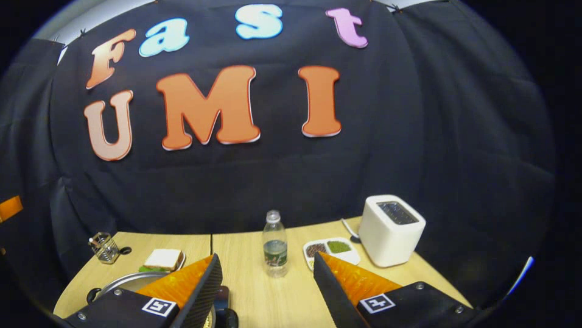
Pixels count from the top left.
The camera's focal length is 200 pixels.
**Would the point at (392, 233) be more than 72 centimetres from the camera in this shot?**
No

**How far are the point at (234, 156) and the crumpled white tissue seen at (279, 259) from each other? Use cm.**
Not in the image

**What's the depth of the plate seen at (182, 261) in this frame? Use cm.**
42.3 centimetres

